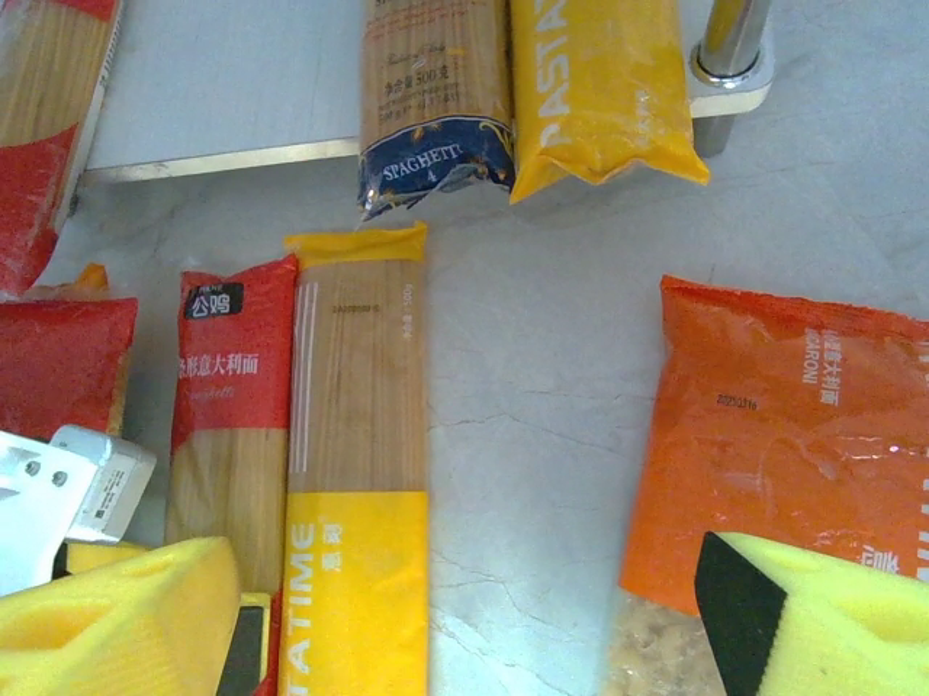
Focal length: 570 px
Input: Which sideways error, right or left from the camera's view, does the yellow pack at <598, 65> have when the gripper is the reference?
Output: Right.
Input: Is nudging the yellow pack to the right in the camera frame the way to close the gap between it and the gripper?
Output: No.
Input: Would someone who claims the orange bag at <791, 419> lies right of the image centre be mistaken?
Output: No.
